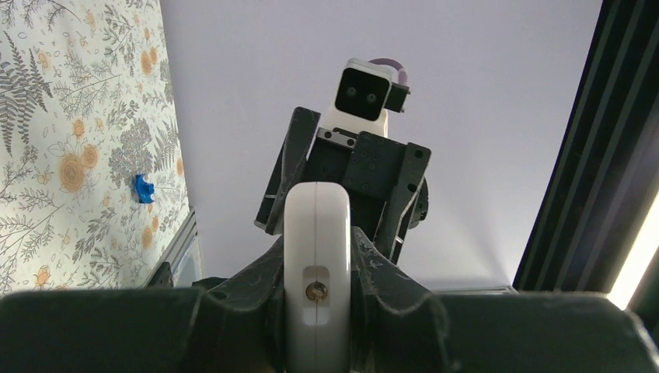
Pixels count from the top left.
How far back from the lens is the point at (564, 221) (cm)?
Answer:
221.9 cm.
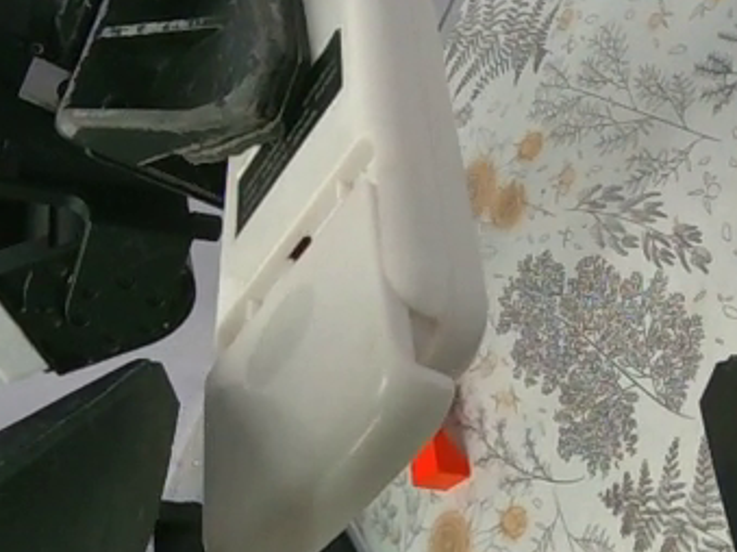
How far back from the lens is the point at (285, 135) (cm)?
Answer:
15.7 cm.
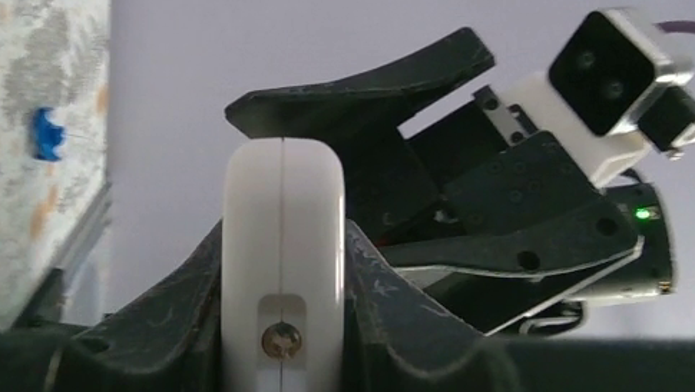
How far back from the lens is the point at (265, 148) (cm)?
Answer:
8.3 cm.
